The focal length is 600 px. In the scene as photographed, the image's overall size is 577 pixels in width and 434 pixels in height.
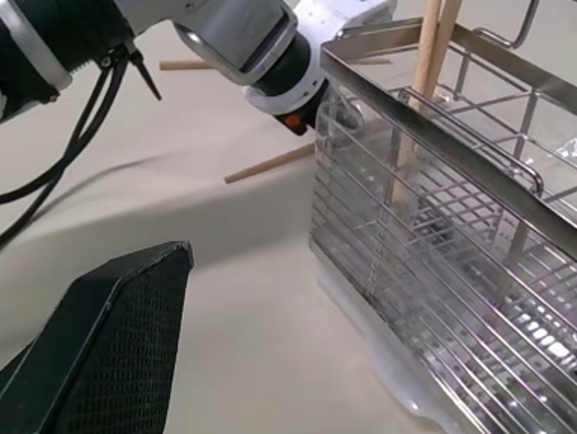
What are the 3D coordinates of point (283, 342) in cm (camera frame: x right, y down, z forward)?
(-0.2, 6.8, 32.1)

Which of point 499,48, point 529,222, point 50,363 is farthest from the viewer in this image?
point 499,48

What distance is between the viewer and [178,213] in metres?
0.403

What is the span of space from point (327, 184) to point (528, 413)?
144 millimetres

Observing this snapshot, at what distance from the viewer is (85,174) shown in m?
0.433

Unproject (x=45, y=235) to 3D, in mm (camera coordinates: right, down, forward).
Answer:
(-151, 12, 377)

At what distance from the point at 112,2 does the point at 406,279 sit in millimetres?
191

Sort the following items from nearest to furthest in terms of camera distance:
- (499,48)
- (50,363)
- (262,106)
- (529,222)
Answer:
(50,363) < (529,222) < (499,48) < (262,106)

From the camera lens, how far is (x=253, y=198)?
419mm

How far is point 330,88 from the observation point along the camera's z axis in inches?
11.66

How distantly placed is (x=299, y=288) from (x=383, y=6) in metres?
0.196

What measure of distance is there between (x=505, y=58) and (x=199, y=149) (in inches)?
10.19

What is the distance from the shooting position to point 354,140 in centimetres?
27.3

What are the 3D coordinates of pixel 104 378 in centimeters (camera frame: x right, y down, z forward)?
(-2.1, 1.8, 6.8)

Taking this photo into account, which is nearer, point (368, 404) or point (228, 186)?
point (368, 404)

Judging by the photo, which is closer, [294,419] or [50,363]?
[50,363]

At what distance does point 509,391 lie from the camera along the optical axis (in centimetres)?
23.8

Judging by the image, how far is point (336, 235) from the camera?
0.317 metres

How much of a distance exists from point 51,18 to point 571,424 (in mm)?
280

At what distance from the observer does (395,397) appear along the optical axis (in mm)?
291

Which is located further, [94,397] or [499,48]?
[499,48]

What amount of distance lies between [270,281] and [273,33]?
144 millimetres

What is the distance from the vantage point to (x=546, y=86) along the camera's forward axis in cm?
24.7
